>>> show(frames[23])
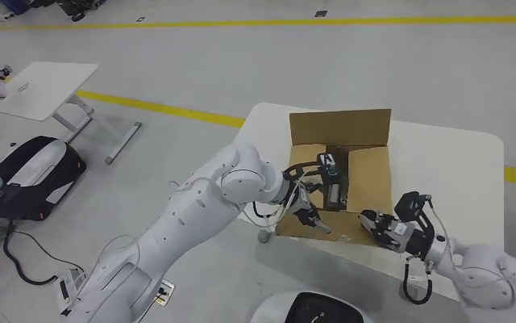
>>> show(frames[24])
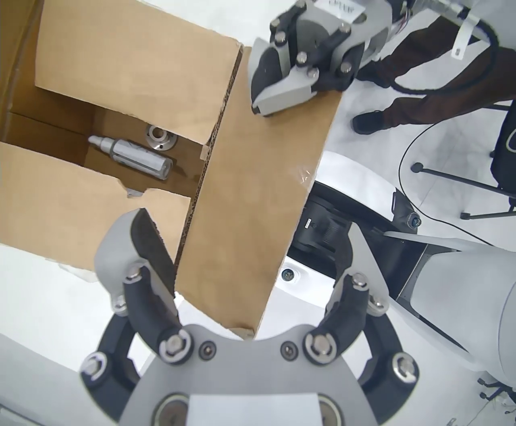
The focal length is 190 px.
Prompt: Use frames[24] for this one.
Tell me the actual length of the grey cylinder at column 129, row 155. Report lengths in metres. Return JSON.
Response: {"value_m": 0.145}

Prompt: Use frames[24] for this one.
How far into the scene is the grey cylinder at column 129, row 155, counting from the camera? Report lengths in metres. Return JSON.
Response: {"value_m": 0.301}

